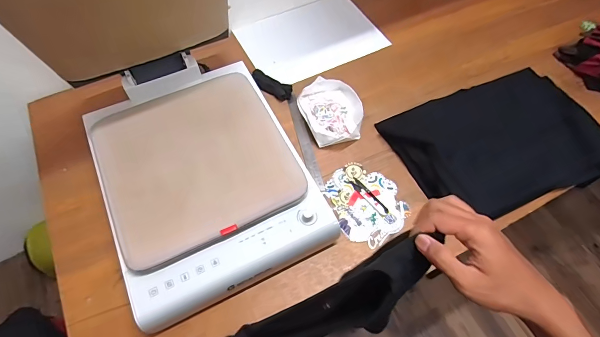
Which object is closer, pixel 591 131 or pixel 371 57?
pixel 591 131

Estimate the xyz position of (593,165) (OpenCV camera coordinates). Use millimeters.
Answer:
(722, -7, 864)

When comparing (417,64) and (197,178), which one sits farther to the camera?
(417,64)

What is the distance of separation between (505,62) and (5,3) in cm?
122.1

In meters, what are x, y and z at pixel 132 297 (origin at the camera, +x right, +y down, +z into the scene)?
(-0.308, 0.238, 0.646)

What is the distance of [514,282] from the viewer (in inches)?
12.89

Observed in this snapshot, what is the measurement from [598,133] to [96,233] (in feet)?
4.065

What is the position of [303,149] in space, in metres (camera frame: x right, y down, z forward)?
(0.008, -0.049, 0.895)

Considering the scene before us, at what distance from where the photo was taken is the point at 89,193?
2.798 feet

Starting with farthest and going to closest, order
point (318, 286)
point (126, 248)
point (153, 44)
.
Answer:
point (153, 44)
point (318, 286)
point (126, 248)

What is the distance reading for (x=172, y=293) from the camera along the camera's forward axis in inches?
26.02

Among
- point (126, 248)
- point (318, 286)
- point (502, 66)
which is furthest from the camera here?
point (502, 66)

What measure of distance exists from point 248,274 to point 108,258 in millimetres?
328

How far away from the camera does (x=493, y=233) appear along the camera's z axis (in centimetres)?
33.9

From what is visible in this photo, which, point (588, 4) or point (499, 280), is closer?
point (499, 280)

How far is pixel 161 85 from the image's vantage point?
2.875ft

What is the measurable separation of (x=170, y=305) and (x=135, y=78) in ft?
1.818

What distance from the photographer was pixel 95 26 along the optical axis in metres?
0.753

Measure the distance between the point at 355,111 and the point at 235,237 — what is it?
0.476 metres

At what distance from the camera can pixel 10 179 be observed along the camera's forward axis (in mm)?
1737

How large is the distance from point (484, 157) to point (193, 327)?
2.453ft

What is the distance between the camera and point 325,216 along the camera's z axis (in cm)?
73.4

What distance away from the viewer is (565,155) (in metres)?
0.896
